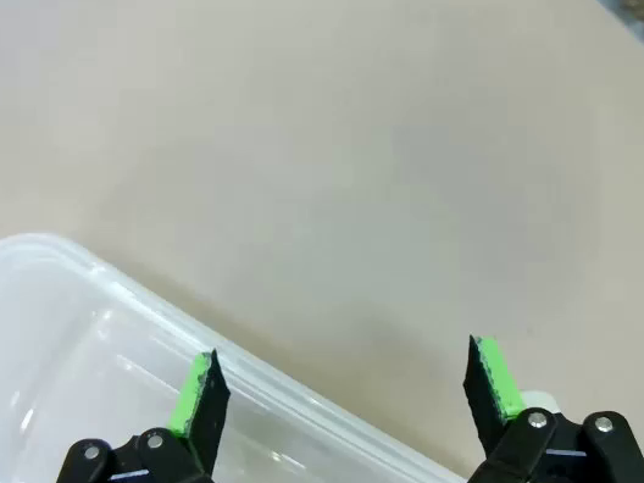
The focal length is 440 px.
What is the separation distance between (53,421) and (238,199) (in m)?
0.180

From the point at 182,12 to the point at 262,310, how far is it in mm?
205

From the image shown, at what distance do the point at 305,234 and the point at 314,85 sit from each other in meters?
0.095

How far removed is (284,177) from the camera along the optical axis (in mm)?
256

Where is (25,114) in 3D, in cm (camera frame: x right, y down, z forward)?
(-20.0, -8.7, 24.3)

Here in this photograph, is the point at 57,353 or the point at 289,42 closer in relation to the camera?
the point at 57,353

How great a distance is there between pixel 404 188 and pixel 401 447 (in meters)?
0.157

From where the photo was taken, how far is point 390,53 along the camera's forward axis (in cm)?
27.6

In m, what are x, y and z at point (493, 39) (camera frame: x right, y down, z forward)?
(0.126, -0.150, 0.288)

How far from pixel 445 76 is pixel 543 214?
114 millimetres

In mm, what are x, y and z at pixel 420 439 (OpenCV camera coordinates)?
(59, 120, 245)

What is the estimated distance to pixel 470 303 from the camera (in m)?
0.259

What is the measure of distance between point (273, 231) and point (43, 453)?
0.674ft

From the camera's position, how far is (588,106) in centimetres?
29.1

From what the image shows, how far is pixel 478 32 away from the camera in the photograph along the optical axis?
287 mm

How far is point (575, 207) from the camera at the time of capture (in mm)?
277

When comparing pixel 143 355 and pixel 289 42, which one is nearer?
pixel 143 355

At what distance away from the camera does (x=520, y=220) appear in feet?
0.888

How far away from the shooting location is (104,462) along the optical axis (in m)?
0.084

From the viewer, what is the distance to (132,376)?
0.231m
